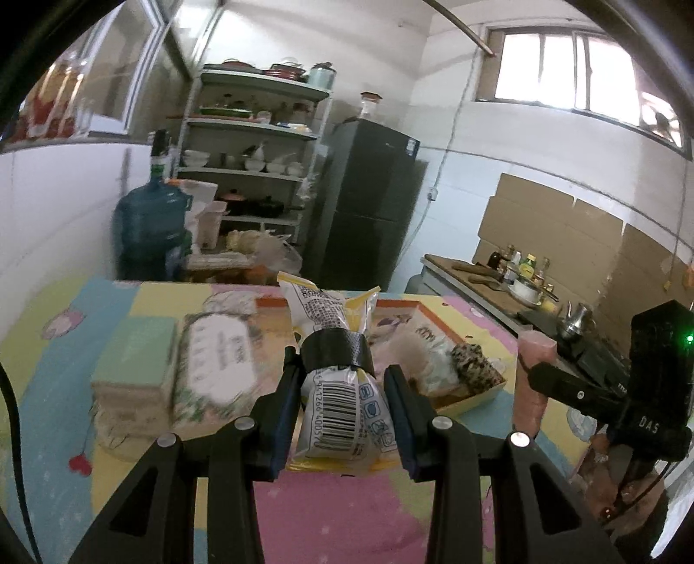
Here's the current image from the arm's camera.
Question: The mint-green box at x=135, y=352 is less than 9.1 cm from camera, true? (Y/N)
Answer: N

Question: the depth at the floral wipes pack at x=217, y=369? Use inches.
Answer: ~7.4 in

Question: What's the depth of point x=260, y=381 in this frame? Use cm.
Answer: ~19.3 cm

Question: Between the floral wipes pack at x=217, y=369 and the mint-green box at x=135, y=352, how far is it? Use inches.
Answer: ~2.9 in

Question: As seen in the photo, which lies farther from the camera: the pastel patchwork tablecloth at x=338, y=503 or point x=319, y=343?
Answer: The pastel patchwork tablecloth at x=338, y=503

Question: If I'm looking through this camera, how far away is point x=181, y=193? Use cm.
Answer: ~75.8 cm

